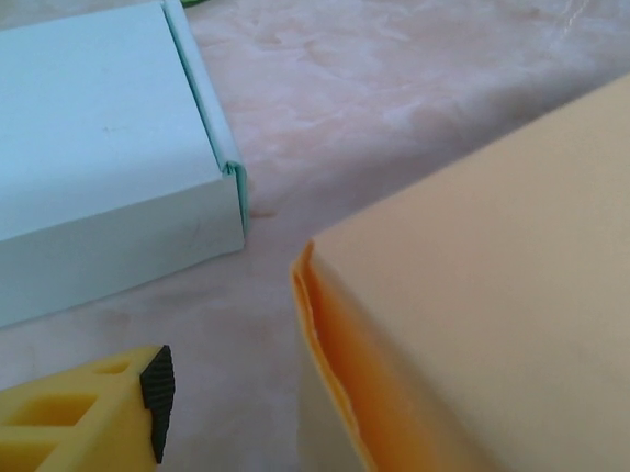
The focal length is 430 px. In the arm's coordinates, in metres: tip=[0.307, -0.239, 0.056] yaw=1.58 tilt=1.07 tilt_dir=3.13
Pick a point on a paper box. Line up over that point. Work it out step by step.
Paper box: at (87, 172)
Where the gripper would land: (268, 410)
Gap right in the image ≈ -0.055 m
Gap up in the image ≈ 0.058 m
Image right, in the arm's axes = (cos(yaw), sin(yaw)) = (cos(1.58), sin(1.58)) = (-0.009, 1.000)
Image up, in the arm's axes = (-sin(yaw), cos(yaw)) = (-1.000, -0.009)
Move = gap right * image right + gap up * image up = -0.055 * (-0.009, 1.000) + 0.058 * (-1.000, -0.009) = (-0.058, -0.056) m
Goal = tip + move = (0.307, -0.239) + (-0.058, -0.056) = (0.249, -0.295) m
Length of the move = sqrt((-0.058)^2 + (-0.056)^2) = 0.081 m
Lined up before moving (within 0.02 m)? 0.081 >= 0.02, so no
